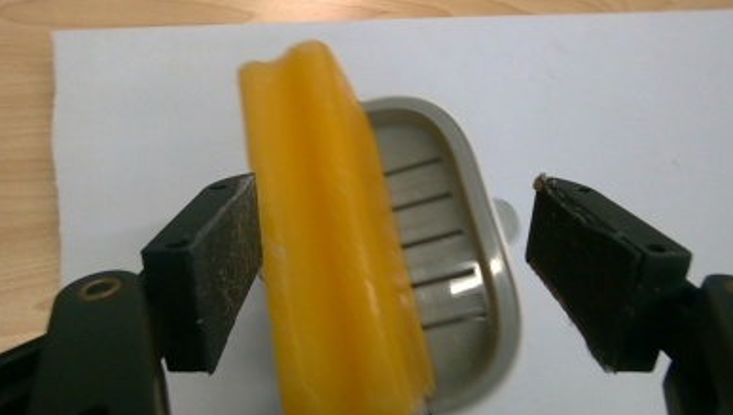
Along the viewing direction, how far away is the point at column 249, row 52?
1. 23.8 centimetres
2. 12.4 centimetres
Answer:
1
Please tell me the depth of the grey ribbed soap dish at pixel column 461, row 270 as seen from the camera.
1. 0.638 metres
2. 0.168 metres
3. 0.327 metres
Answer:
2
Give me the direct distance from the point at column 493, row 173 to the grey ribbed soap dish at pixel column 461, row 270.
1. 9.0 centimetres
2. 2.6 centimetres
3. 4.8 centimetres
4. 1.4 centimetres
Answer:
1
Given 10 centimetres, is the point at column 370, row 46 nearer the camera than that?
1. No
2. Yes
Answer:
1
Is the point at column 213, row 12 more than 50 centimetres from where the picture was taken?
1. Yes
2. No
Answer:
2
